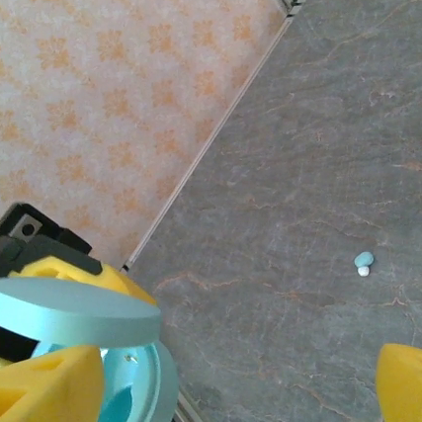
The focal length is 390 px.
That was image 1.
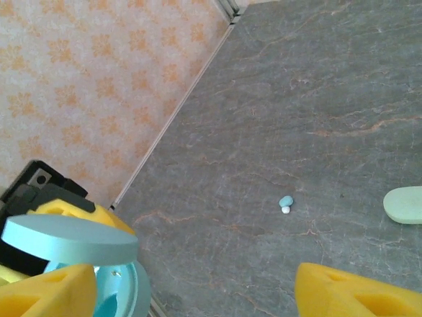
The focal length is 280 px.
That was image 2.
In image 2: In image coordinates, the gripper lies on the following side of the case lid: right.
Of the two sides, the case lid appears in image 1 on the left.
